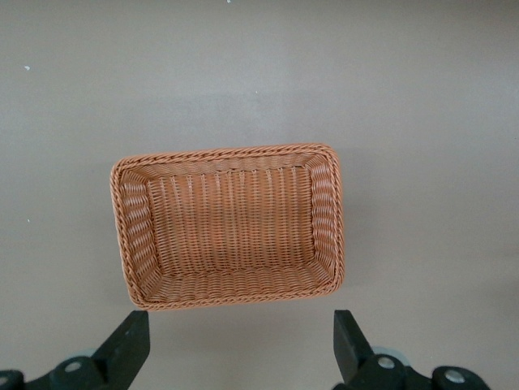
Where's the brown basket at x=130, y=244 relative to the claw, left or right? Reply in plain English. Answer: Confirmed: left.
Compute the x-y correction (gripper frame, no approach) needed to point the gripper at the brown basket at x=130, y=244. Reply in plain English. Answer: Move 192 millimetres to the left and 37 millimetres down.
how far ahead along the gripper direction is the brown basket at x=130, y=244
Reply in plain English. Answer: 314 millimetres along the approach axis.
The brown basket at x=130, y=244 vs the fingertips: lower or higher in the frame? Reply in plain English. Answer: In the frame, the brown basket at x=130, y=244 appears higher than the fingertips.
